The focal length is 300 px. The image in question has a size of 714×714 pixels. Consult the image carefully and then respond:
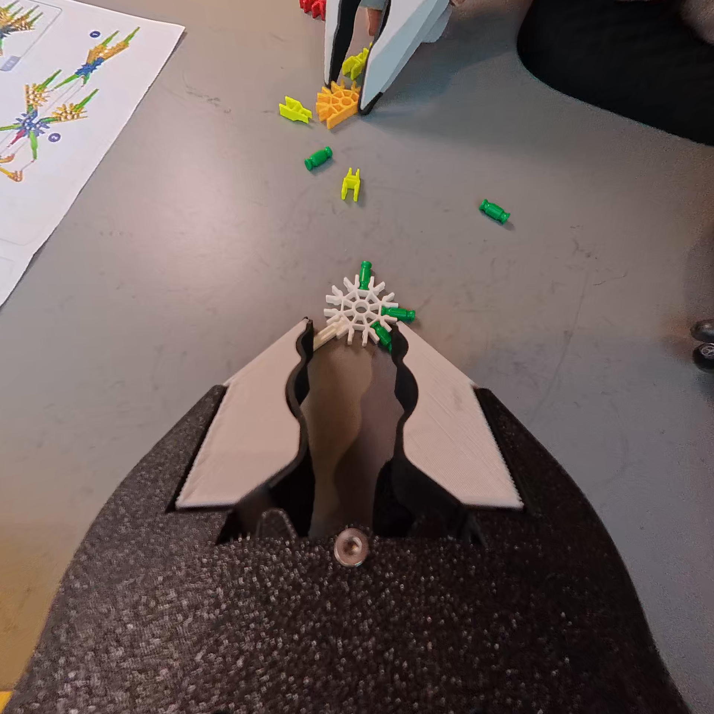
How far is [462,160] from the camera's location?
18.9 cm

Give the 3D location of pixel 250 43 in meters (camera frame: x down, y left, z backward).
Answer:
(-0.217, 0.074, -0.207)

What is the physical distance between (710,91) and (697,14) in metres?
0.049

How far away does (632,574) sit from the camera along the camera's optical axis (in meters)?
0.130

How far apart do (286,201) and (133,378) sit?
0.409 feet

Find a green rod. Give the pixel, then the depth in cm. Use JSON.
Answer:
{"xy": [382, 335], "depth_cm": 15.0}

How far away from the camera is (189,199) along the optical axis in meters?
0.172

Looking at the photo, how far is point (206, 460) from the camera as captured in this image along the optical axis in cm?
7.1

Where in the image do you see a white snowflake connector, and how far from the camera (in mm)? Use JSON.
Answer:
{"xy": [360, 308], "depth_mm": 158}

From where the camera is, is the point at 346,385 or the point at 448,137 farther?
the point at 448,137

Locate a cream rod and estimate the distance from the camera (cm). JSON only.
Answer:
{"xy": [326, 335], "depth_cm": 14.8}

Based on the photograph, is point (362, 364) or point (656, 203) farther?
point (656, 203)

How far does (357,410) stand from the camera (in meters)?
0.145

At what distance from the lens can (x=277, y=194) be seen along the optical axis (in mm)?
176

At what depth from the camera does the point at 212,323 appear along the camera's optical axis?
0.502ft

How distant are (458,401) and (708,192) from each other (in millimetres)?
247

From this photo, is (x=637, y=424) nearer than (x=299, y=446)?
No

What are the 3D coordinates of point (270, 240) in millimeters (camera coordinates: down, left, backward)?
(-65, 48, -168)

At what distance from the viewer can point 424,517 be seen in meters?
0.060

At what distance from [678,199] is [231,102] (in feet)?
0.952

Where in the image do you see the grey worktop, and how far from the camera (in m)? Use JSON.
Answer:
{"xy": [174, 270], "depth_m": 0.159}
